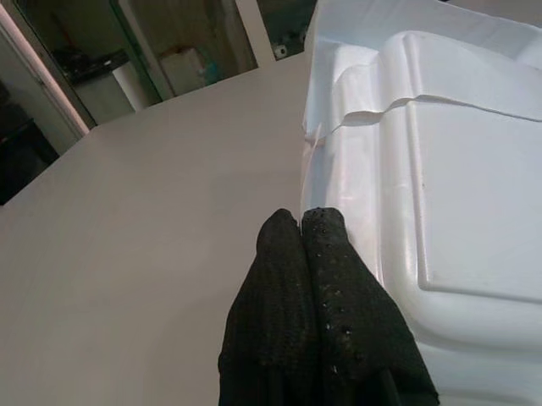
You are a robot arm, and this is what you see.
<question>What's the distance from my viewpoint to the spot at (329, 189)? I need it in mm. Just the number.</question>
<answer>108</answer>
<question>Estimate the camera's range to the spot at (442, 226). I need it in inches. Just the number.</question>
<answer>3.5</answer>
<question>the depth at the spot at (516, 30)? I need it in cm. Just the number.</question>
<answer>14.3</answer>
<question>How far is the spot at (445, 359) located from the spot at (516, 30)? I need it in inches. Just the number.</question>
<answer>5.5</answer>
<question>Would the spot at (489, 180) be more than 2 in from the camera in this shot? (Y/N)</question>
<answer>Y</answer>
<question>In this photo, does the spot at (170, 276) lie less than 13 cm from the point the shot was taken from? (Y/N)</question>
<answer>N</answer>
